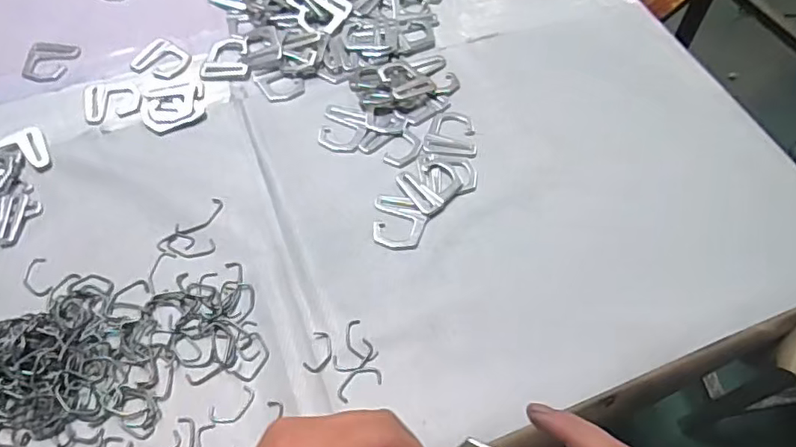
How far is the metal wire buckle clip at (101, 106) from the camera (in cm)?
55.1
